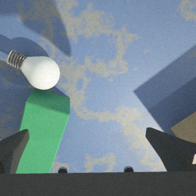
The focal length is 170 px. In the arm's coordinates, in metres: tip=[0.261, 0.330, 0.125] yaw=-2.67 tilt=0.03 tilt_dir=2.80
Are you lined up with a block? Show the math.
Block: at (43, 130)
Going straight down, the gripper lands at: (81, 101)
Error right in the picture ≈ -0.043 m
Error up in the picture ≈ -0.013 m
Picture right, in the arm's axes = (cos(yaw), sin(yaw)) = (cos(-2.67), sin(-2.67)) = (-0.891, -0.454)
Picture up, in the arm's axes = (-sin(yaw), cos(yaw)) = (0.454, -0.891)
Move = error right × picture right + error up × picture up = -0.043 × (-0.891, -0.454) + (-0.013) × (0.454, -0.891) = (0.032, 0.031) m
Target = tip + move = (0.261, 0.330) + (0.032, 0.031) = (0.293, 0.361) m
Length of the move = √(0.032² + 0.031²) = 0.045 m
Lined up (within 0.02 m)? 0.045 ≥ 0.02, so no
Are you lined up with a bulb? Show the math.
Bulb: at (36, 69)
Going straight down, the gripper lands at: (81, 101)
Error right in the picture ≈ -0.047 m
Error up in the picture ≈ 0.048 m
Picture right, in the arm's axes = (cos(yaw), sin(yaw)) = (cos(-2.67), sin(-2.67)) = (-0.891, -0.454)
Picture up, in the arm's axes = (-sin(yaw), cos(yaw)) = (0.454, -0.891)
Move = error right × picture right + error up × picture up = -0.047 × (-0.891, -0.454) + 0.048 × (0.454, -0.891) = (0.064, -0.021) m
Target = tip + move = (0.261, 0.330) + (0.064, -0.021) = (0.325, 0.309) m
Length of the move = √(0.064² + (-0.021)²) = 0.067 m
Lined up (within 0.02 m)? 0.067 ≥ 0.02, so no
